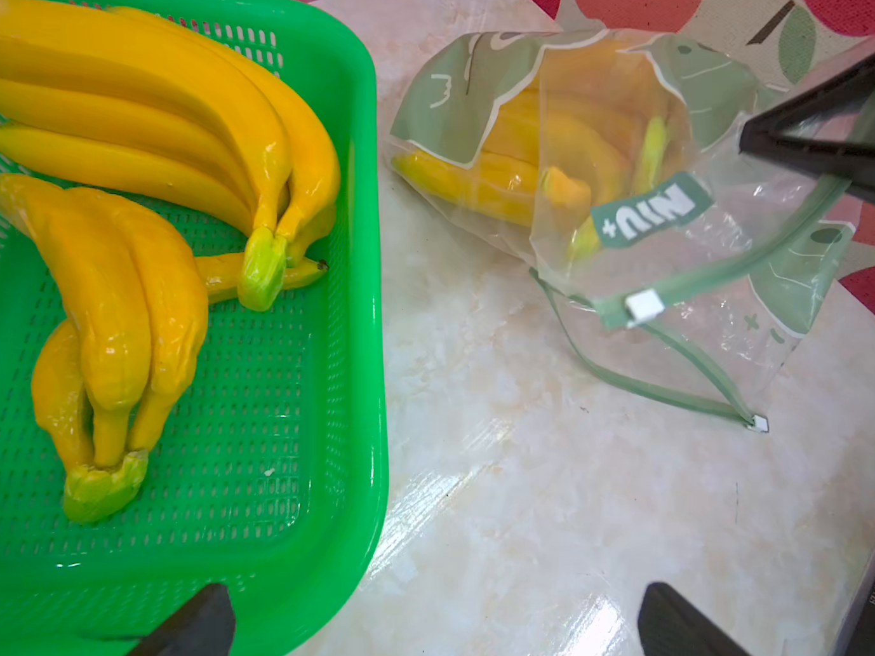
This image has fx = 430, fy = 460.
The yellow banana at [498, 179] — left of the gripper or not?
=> No
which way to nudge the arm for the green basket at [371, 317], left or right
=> Left
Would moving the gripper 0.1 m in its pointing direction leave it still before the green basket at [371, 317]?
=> Yes
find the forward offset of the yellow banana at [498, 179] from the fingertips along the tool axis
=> 264 mm
